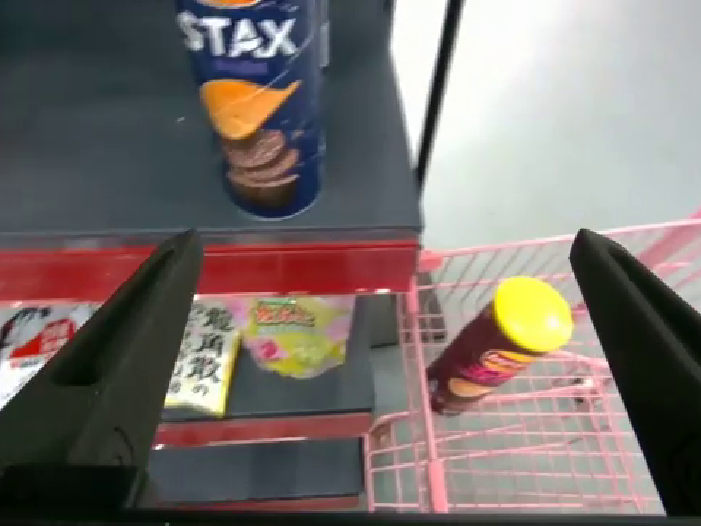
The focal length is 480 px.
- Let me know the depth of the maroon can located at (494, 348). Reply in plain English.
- It's about 41.7cm away.
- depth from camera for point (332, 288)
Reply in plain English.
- Approximately 31.3cm.
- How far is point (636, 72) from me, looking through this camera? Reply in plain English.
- About 200.0cm from the camera.
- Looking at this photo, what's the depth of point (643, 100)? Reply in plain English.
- It's about 190.5cm away.
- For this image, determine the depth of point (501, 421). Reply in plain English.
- 112.6cm from the camera.
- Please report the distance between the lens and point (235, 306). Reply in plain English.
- The depth is 57.9cm.
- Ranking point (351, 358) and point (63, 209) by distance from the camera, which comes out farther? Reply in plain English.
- That's point (351, 358).
